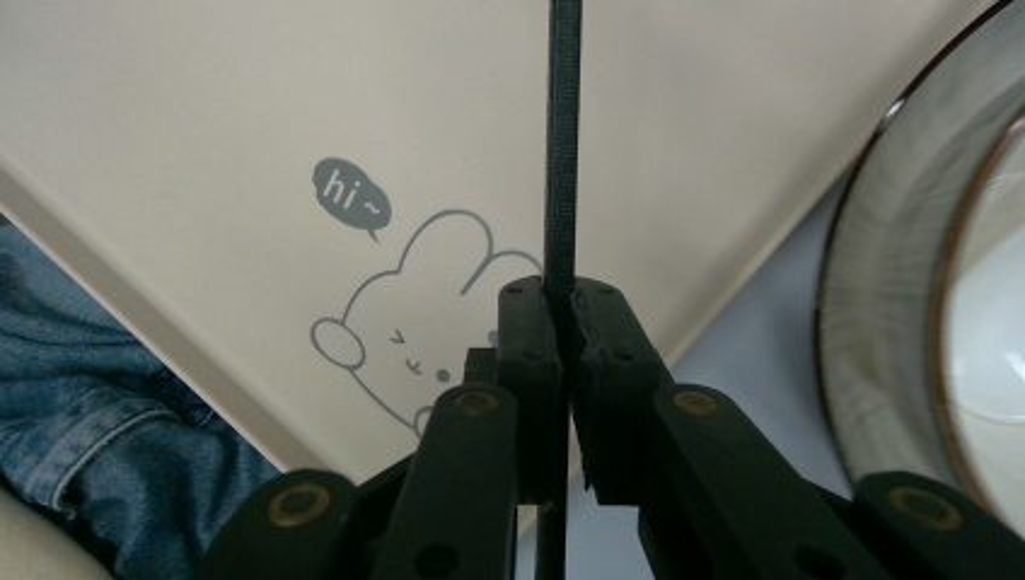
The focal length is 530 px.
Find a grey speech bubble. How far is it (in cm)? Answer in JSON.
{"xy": [351, 196], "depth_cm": 17.8}
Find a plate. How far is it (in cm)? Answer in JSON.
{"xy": [919, 296], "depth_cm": 9.2}
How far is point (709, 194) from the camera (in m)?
0.155
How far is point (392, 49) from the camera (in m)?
0.172
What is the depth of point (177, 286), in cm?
19.3
